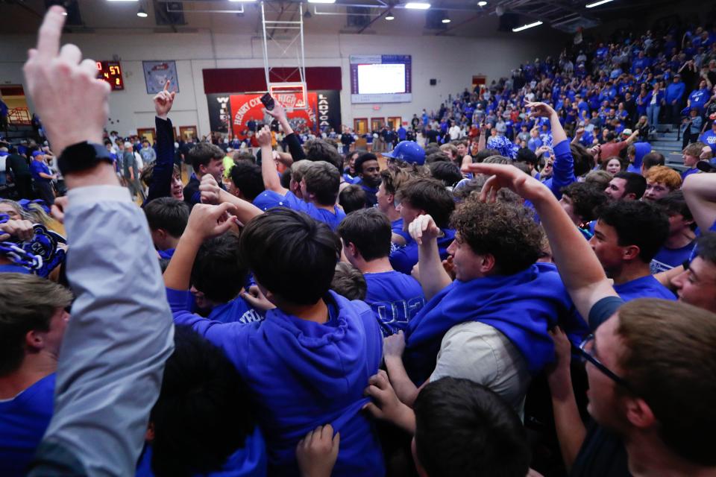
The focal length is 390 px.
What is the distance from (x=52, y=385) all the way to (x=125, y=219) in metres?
0.74

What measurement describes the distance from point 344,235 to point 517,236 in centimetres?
97

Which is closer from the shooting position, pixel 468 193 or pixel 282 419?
pixel 282 419

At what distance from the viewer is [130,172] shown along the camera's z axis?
1183 centimetres

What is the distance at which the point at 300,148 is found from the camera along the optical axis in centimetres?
437

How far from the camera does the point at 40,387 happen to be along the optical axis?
108cm

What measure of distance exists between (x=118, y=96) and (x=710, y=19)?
23594mm

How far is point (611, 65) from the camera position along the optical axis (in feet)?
52.5

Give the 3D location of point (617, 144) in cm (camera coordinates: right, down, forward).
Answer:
(463, -168, 704)

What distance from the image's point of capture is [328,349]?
1.13 metres

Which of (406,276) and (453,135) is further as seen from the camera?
(453,135)

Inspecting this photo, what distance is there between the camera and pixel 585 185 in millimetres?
2908

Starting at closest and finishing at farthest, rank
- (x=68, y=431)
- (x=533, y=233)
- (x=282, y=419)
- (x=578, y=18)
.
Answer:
(x=68, y=431), (x=282, y=419), (x=533, y=233), (x=578, y=18)

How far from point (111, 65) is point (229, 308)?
20278 millimetres

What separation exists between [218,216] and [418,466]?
98 centimetres

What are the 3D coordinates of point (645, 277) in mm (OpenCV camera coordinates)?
(1277, 174, 1752)

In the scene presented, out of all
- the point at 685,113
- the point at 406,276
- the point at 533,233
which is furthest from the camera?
the point at 685,113

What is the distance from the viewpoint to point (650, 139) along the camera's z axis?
12.6 metres

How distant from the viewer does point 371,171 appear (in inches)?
176

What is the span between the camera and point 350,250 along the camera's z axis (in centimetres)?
217

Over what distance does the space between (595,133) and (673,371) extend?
45.9ft

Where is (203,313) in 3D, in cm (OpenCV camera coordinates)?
(-73, 35, 185)

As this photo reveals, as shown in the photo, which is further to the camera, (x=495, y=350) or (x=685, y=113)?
(x=685, y=113)
